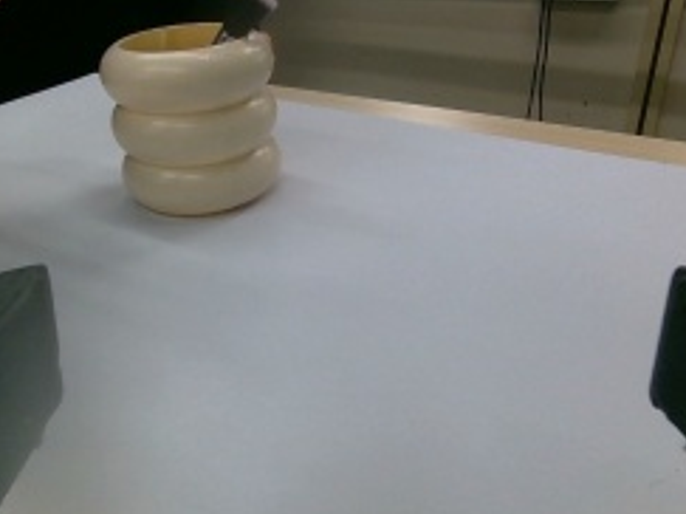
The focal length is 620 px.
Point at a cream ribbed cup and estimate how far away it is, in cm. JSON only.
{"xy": [184, 83], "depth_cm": 32.9}
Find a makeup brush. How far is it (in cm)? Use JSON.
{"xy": [252, 1], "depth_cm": 34.6}
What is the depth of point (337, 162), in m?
0.435
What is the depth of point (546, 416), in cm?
21.9
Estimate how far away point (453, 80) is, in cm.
158.3
